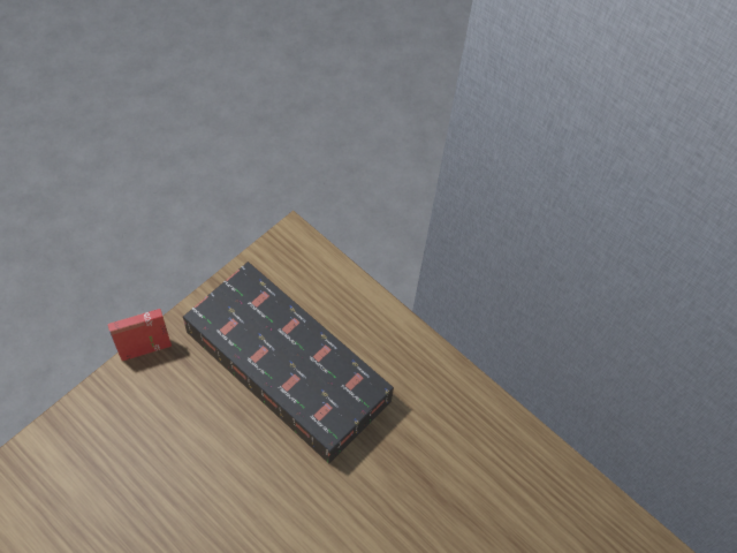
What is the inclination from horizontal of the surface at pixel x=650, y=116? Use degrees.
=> 90
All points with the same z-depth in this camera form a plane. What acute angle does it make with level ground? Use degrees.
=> 30
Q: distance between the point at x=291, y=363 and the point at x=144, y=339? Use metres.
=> 0.174
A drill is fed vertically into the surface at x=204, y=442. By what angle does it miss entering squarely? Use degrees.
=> 0
